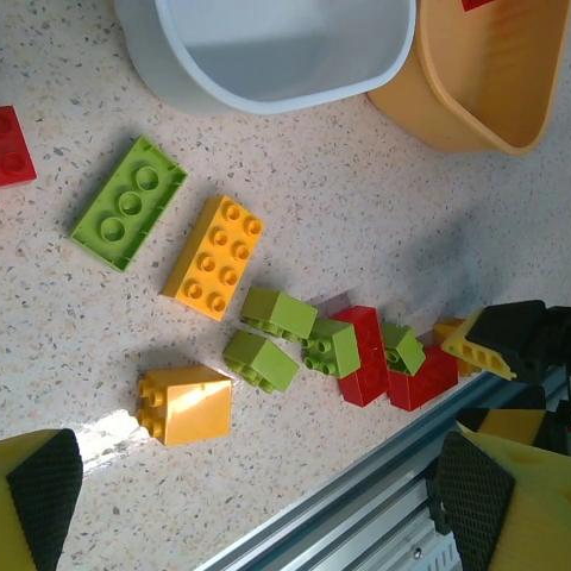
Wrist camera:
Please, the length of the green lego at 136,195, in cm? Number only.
6.3
